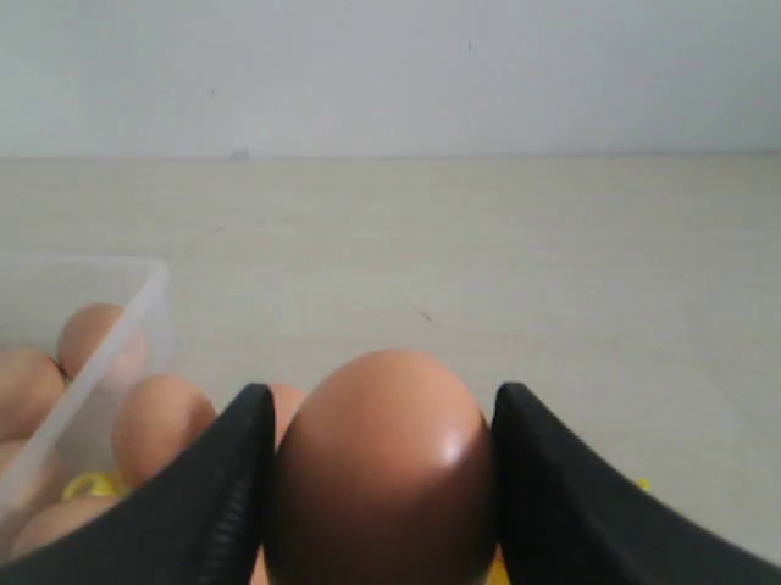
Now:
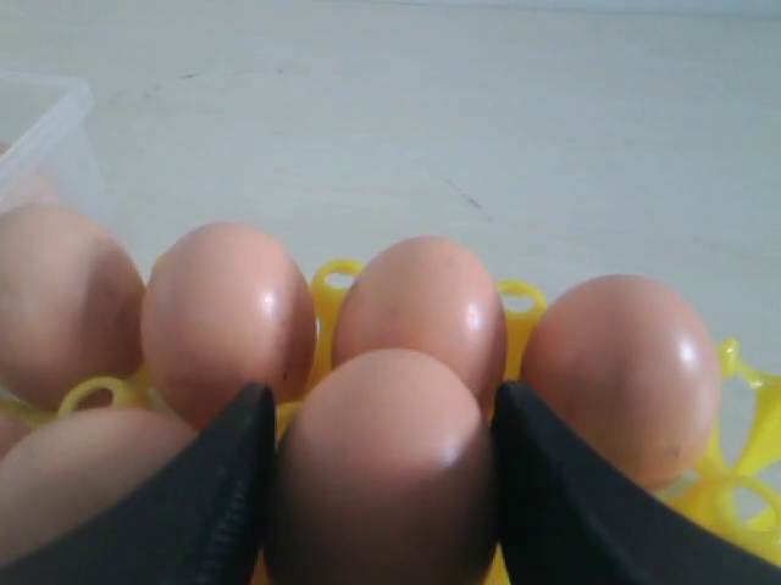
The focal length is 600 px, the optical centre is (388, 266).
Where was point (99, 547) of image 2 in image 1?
on the gripper
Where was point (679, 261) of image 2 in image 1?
[566, 351]
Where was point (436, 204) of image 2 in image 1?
[400, 319]
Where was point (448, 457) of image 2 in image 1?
moved
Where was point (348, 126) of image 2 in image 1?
[336, 264]
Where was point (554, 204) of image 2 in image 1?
[482, 314]
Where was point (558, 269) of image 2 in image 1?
[483, 362]
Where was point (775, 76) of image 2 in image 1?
[650, 201]
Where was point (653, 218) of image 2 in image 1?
[551, 320]
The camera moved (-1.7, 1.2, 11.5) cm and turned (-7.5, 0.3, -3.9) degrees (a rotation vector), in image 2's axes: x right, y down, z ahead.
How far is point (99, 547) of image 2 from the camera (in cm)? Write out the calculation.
Same point in image 1: it moves with the camera, so can't triangulate
Depth: about 6.6 cm
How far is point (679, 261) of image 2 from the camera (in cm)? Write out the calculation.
Same point in image 1: (566, 351)
Lens distortion: small
Without the rotation = (566, 351) rotated by (7.5, -0.3, 3.9) degrees = (557, 284)
Disparity in x = 557 - 679 = -122 px
Pixels from centre = 557 - 388 = 169 px
Depth = (focal length * move right - pixels from centre * move ahead) / disparity = (600 * (-1.7) - 169 * 11.5) / (-122) = (-1020 - 1943.5) / (-122) = -2963.5 / (-122) = 24.3 cm
